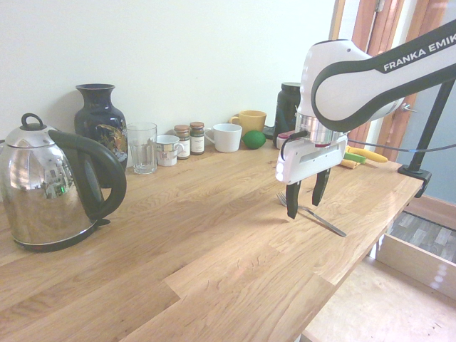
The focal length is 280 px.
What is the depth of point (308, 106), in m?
0.519
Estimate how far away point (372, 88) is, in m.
0.361
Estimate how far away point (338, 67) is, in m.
0.387
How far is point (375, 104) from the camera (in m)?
0.366
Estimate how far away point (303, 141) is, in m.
0.532
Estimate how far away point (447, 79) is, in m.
0.320
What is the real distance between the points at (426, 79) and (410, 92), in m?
0.021
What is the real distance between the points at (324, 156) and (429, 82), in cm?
26.9
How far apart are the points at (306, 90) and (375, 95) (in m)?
0.167
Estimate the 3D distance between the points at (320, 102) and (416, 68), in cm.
11.9
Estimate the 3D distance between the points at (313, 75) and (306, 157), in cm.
15.2
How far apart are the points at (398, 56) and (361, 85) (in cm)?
5.0
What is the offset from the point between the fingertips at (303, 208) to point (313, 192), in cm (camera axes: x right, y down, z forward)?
2.8, -3.4, 1.8
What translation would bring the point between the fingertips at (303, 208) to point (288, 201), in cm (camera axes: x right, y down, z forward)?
-4.3, -1.9, -4.0
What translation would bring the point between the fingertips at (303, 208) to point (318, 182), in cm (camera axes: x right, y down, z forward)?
3.4, -5.9, 0.1
